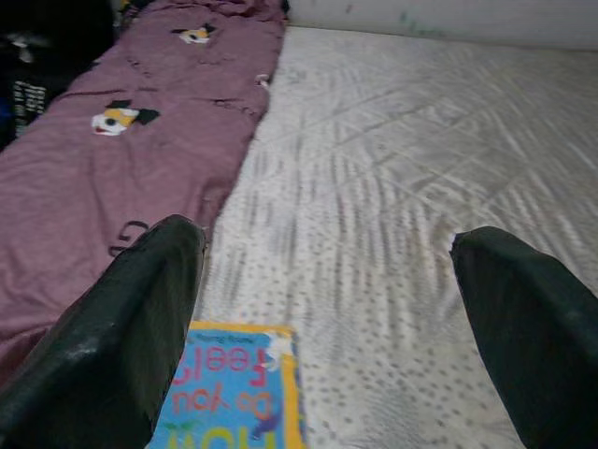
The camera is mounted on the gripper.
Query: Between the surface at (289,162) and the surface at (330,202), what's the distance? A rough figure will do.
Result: 131 mm
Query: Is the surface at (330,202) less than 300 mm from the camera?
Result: No
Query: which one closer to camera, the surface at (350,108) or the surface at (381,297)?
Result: The surface at (381,297)
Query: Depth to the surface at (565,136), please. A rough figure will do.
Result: 880 mm
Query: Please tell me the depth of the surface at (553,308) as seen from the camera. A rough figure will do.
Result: 65 mm
